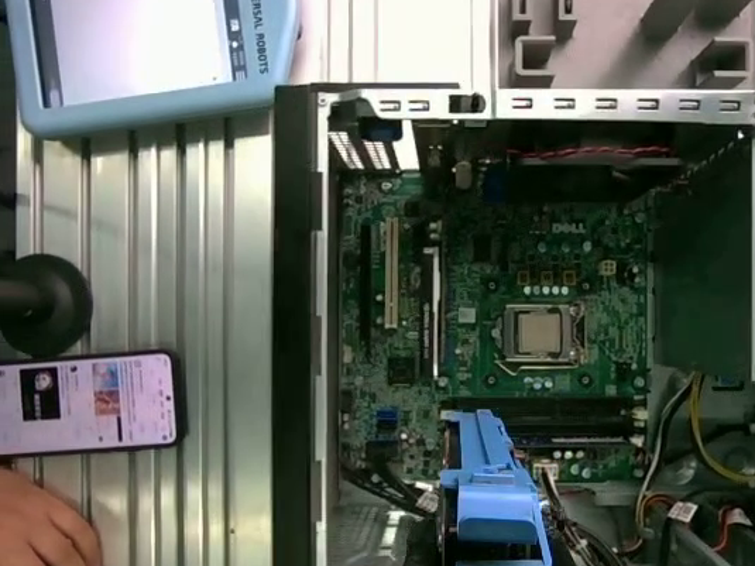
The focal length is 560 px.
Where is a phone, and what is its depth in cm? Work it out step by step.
Position in the image: (92, 402)
Edges: (88, 356), (93, 451)
Apparent size = sqrt((93 - 88)^2 + (451 - 356)^2) = 95 px
Real size ≈ 7.7 cm
Depth = focal length * real size / apparent size = 560 * 7.7 / 95 = 45.4 cm
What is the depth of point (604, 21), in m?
0.452
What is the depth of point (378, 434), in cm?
44.1
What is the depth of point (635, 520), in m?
0.427
